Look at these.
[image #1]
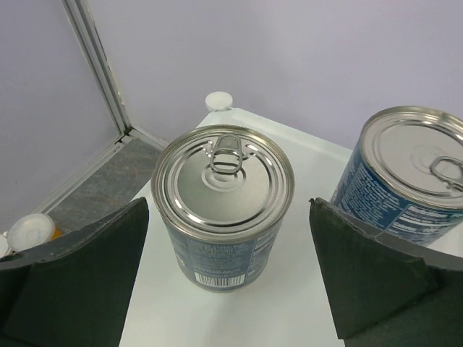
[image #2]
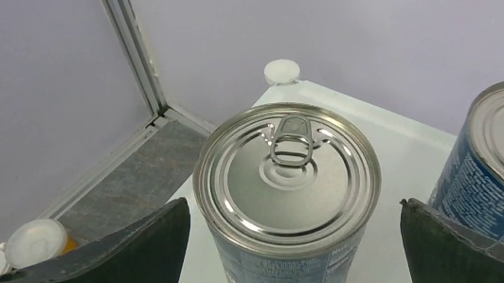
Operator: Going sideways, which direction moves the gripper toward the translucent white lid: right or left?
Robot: Left
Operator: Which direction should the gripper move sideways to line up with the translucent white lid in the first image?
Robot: Left
